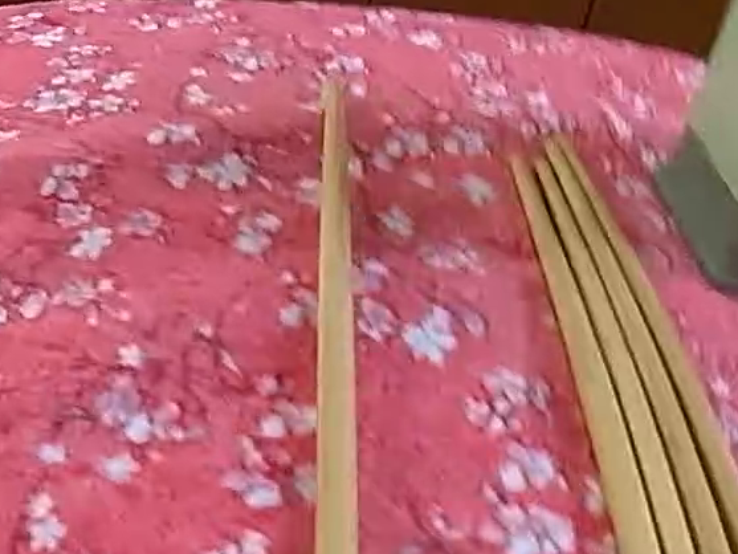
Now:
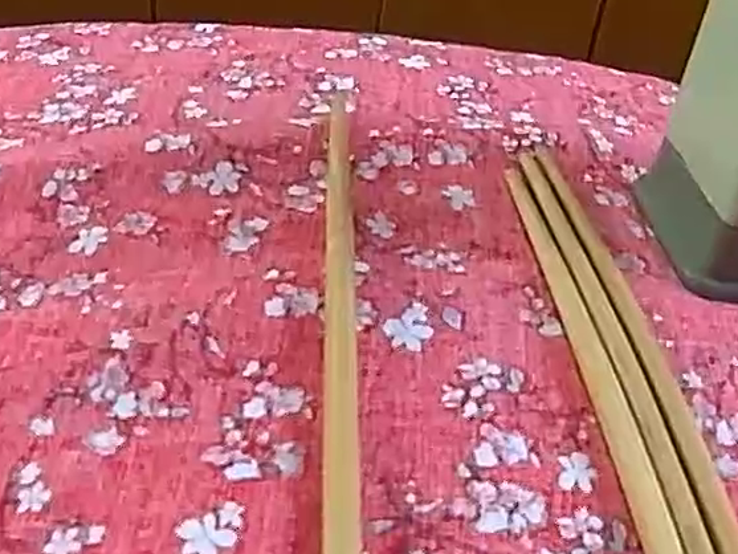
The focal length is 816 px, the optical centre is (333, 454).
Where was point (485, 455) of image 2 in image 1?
[512, 476]
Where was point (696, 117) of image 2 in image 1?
[724, 109]
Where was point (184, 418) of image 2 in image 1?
[201, 439]
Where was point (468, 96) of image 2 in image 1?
[482, 76]
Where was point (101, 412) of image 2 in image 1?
[113, 436]
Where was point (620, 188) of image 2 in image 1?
[641, 177]
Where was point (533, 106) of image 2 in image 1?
[549, 87]
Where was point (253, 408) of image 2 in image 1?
[272, 427]
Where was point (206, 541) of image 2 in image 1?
out of view
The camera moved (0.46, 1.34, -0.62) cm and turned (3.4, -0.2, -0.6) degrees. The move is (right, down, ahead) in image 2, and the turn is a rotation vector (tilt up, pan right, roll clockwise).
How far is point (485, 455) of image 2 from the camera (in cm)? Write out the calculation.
In image 1: (512, 476)
Lens distortion: small
Corrected for the turn = (512, 476) rotated by (-3.4, 0.2, 0.6) degrees = (515, 527)
Disparity in y = 527 - 455 = 72 px
Pixels from centre = 527 - 454 = 73 px
Depth = (focal length * move down - pixels from centre * move ahead) / disparity = (816 * 1.34 - 73 * (-0.62)) / 72 = (1093.44 - (-45.26)) / 72 = 1138.7 / 72 = 15.8 cm
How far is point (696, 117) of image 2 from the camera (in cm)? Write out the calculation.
In image 1: (724, 109)
Lens distortion: too large to triangulate
Depth by eye ~ 19.7 cm
